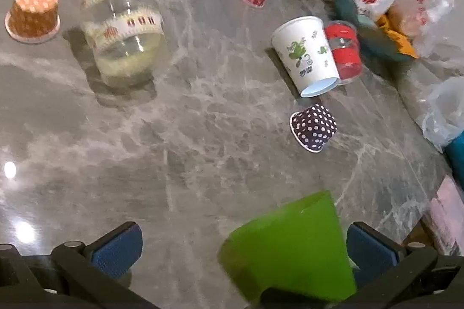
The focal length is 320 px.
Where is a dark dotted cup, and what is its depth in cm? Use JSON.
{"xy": [313, 126], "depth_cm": 31.3}
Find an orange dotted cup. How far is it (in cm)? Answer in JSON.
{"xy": [32, 20], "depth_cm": 18.3}
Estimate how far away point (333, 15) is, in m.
0.643
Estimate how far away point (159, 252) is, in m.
0.187
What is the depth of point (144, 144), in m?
0.218
